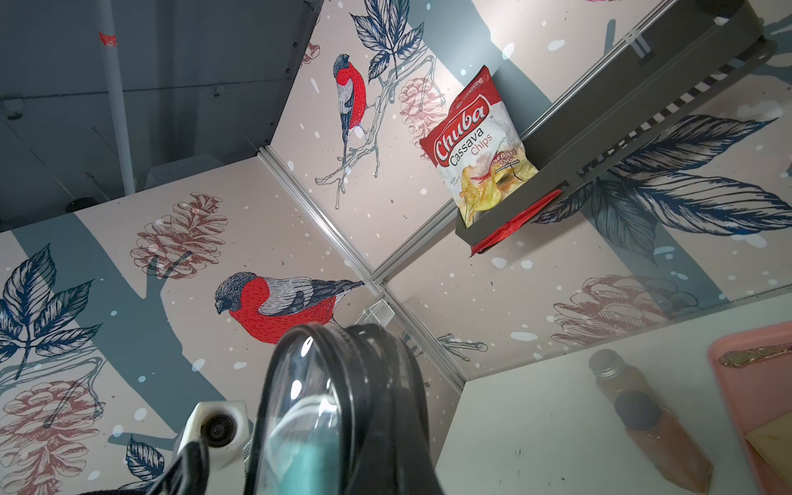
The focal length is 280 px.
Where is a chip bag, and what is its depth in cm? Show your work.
Position in the image: (474, 148)
Opposite edges: (436, 168), (513, 125)
Apparent span = sqrt((513 - 436)^2 + (168 - 125)^2) = 88 px
True span ≈ 15.8 cm
Depth = focal length * true span / apparent span = 280 * 15.8 / 88 = 50.3 cm
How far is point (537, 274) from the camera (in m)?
0.644
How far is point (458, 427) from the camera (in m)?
0.719
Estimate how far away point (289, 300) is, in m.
0.731
